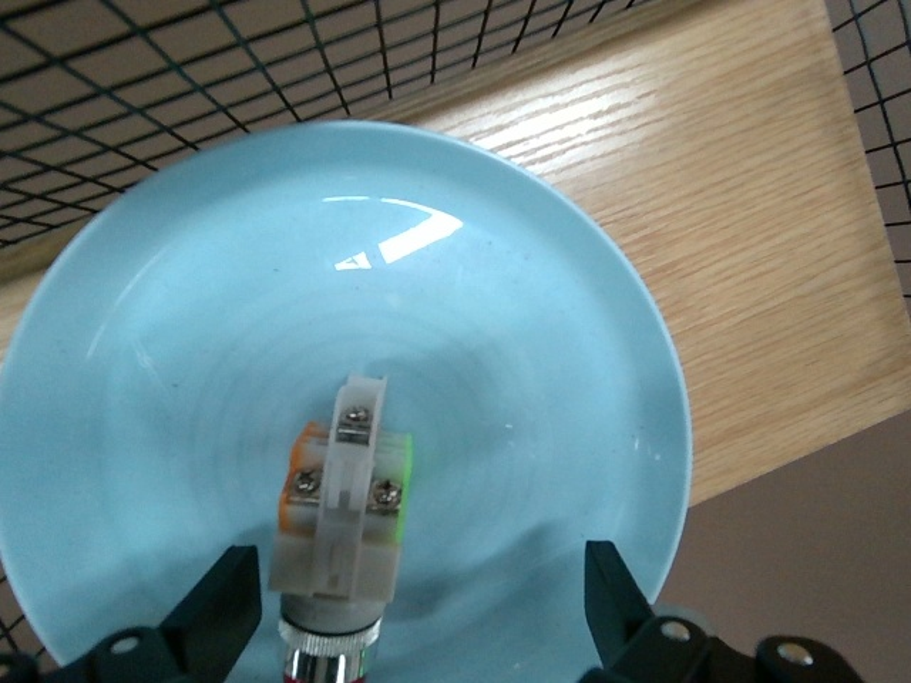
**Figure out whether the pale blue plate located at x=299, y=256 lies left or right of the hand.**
Left.

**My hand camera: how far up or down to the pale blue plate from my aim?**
8.8 cm up.

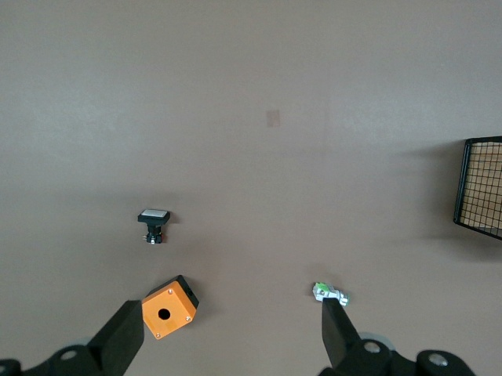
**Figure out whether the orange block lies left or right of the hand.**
Left.

